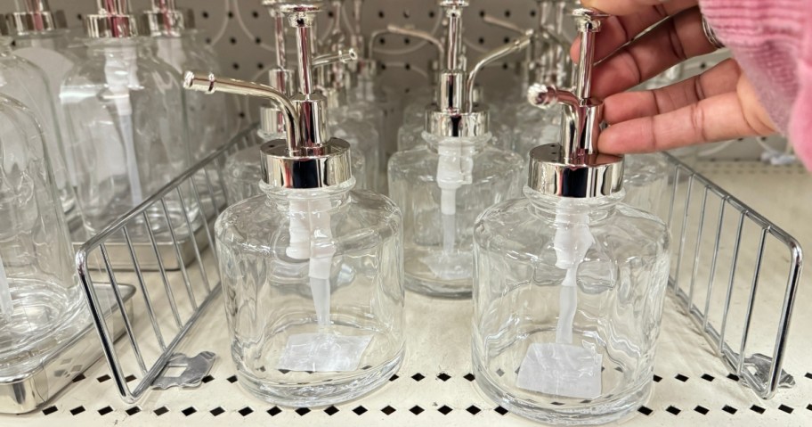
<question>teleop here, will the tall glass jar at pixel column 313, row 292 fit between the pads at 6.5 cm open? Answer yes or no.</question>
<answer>No</answer>
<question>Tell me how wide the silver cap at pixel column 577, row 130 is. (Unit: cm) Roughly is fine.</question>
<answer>About 4 cm</answer>
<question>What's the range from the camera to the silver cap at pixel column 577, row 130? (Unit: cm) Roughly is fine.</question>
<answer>About 36 cm</answer>
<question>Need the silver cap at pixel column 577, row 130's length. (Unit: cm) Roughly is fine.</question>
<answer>About 8 cm</answer>
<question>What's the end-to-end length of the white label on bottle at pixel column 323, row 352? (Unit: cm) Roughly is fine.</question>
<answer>About 4 cm</answer>
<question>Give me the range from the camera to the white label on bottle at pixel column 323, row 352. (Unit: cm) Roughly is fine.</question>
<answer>About 41 cm</answer>
